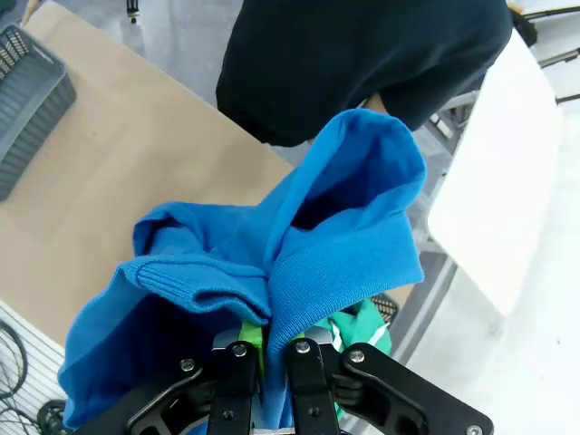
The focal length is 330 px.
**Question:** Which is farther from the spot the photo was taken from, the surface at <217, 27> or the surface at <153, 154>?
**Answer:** I think the surface at <217, 27>.

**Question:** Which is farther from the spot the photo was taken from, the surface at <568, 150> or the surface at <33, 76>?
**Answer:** I think the surface at <568, 150>.

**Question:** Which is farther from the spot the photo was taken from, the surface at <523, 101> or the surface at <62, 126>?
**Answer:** I think the surface at <523, 101>.

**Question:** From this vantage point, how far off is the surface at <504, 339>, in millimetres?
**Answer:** It's about 1384 millimetres away.

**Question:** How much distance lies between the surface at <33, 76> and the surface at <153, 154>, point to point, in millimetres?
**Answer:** Just about 351 millimetres.

